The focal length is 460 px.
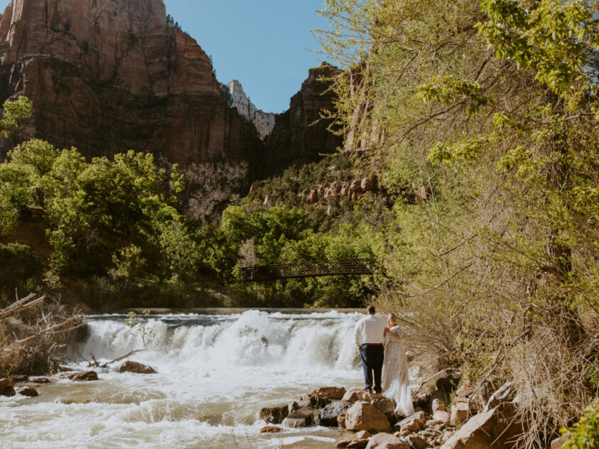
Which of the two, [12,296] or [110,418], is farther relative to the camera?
[12,296]

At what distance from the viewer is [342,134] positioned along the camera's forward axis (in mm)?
6590

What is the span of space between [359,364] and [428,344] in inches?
191

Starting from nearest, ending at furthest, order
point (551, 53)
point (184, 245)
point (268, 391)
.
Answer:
1. point (551, 53)
2. point (268, 391)
3. point (184, 245)

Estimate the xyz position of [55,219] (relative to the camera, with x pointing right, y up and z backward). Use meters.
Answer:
(-14.84, 0.28, -28.03)

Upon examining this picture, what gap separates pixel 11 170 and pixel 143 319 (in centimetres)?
865

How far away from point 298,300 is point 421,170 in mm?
28871

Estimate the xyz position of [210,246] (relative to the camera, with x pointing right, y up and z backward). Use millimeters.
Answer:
(-6632, -1679, -34290)

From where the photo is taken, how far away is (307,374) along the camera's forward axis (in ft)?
42.0

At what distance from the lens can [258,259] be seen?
126ft

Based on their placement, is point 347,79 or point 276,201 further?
point 276,201

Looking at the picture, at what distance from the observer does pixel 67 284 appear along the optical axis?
24.6m

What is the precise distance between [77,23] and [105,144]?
22.8 meters

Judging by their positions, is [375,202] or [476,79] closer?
[476,79]

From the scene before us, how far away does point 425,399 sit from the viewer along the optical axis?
7730 millimetres

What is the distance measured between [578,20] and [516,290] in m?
2.82

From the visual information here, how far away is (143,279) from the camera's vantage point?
27918 millimetres

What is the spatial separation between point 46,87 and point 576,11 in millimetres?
81712

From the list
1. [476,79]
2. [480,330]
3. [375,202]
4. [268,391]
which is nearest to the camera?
[476,79]

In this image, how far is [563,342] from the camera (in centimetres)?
452

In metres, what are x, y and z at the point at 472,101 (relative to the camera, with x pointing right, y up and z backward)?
(1.46, 1.04, -3.83)

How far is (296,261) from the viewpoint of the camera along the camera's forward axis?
127ft

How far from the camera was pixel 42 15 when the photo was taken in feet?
254
